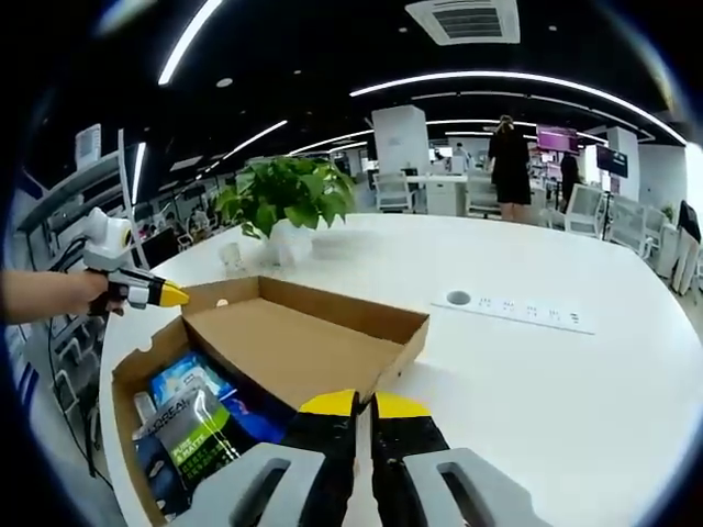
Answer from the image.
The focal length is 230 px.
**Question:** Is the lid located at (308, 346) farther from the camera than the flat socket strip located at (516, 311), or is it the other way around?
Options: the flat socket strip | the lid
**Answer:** the flat socket strip

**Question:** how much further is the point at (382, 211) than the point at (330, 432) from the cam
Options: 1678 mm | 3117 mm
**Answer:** 3117 mm

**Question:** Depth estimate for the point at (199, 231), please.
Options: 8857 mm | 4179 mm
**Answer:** 4179 mm

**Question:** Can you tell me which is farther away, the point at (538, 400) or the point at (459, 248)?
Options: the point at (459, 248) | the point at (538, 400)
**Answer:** the point at (459, 248)

